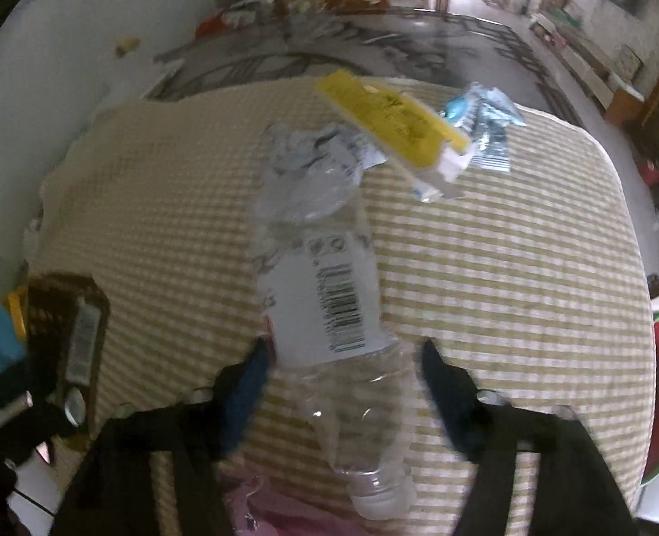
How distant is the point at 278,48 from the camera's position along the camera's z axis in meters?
0.33

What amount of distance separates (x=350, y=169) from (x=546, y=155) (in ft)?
0.63

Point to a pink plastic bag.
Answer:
[288,527]

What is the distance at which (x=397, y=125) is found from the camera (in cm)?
15.3

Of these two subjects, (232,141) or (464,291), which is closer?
(464,291)

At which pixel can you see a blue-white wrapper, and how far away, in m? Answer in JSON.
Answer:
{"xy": [485, 115], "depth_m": 0.170}

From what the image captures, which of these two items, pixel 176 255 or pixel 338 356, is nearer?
pixel 338 356

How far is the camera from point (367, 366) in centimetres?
11.1

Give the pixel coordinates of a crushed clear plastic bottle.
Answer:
[324,293]

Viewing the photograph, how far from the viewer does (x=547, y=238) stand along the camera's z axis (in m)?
0.15

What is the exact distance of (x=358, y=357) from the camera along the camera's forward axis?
0.11 m

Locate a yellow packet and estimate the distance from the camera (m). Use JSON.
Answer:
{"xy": [389, 118], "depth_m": 0.155}

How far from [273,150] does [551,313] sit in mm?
202

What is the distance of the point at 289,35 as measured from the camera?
0.35 m

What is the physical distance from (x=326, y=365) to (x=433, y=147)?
12.8 centimetres

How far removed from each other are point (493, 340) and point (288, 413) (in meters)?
0.12

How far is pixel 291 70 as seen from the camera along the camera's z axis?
0.935 feet

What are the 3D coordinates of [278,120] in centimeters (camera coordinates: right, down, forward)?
(-5.0, -13.9, 23.8)

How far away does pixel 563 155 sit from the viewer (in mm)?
179

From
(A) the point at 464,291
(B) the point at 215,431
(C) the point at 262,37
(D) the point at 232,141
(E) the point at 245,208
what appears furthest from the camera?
(C) the point at 262,37

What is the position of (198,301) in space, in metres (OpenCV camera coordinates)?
(-0.090, 0.022, 0.178)
